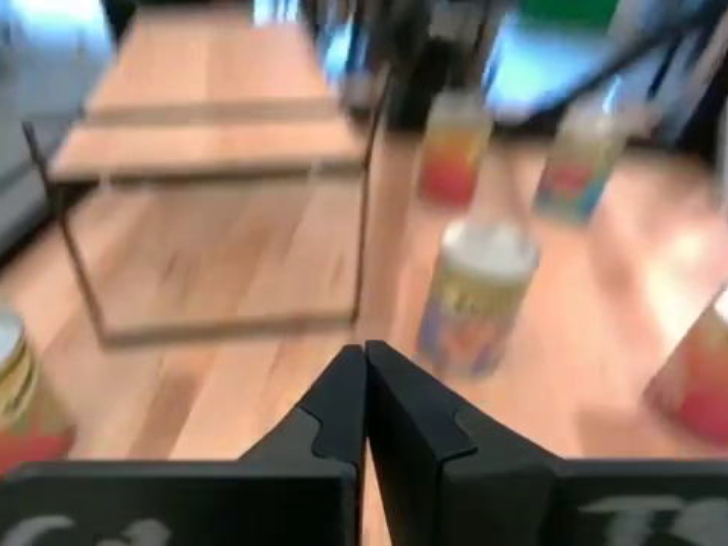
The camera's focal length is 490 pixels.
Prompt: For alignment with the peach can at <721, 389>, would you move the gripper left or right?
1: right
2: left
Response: 1

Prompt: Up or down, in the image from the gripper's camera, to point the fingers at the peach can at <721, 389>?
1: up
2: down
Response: 2

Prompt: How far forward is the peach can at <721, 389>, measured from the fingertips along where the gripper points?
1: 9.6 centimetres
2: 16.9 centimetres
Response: 2

